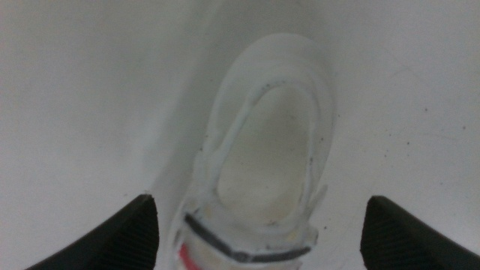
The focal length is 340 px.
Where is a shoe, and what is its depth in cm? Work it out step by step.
Location: (256, 193)
Edges: (202, 144), (322, 168)
Size in the image = sqrt((322 - 202)^2 + (168 - 144)^2) = 122 px
Physical size: about 5.2 cm
Depth = focal length * physical size / size in the image = 340 * 5.2 / 122 = 14.5 cm
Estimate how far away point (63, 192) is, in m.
0.156
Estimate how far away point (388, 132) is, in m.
0.142
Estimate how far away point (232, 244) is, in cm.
12.9
